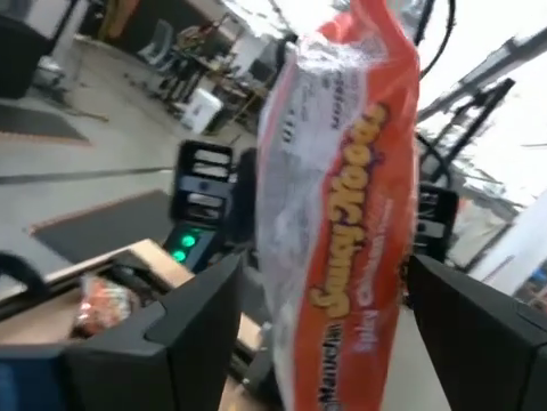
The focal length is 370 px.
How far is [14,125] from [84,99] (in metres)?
1.450

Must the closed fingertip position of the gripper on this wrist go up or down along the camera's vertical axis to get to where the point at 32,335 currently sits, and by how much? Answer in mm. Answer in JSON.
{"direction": "down", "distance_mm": 148}

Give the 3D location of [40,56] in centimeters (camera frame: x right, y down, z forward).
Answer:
(-192.1, -123.0, 316.6)

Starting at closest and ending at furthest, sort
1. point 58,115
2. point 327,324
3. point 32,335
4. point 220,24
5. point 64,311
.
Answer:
point 327,324
point 32,335
point 64,311
point 58,115
point 220,24

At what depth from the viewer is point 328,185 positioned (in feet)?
0.320

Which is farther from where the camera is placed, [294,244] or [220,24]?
[220,24]

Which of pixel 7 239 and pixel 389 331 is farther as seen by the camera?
pixel 7 239

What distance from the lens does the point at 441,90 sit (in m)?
3.670

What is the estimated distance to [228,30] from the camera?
564.4cm

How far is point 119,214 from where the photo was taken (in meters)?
2.642

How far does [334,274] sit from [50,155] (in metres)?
3.143

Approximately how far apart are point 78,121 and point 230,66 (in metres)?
2.846

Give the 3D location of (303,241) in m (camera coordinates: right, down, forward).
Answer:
(0.009, 0.010, 0.105)

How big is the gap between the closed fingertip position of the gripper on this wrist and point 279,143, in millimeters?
41

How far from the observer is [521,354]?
0.193 feet

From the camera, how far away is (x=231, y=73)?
19.057ft

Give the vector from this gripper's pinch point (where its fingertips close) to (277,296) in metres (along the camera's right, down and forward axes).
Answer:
(-0.016, 0.009, 0.009)

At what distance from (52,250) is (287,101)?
219.0 cm

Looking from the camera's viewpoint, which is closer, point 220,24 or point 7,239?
point 7,239

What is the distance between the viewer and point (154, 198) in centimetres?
318.0

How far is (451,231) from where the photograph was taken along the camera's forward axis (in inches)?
9.31

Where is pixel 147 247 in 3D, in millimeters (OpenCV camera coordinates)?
(-271, 90, 817)

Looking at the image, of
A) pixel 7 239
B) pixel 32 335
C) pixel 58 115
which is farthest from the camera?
pixel 58 115

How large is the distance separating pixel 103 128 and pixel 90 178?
120.1 centimetres

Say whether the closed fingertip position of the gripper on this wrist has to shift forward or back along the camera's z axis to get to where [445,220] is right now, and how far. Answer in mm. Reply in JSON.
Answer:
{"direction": "forward", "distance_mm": 130}

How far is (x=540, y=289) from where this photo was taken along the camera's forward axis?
4.716 meters

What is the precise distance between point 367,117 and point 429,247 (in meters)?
0.179
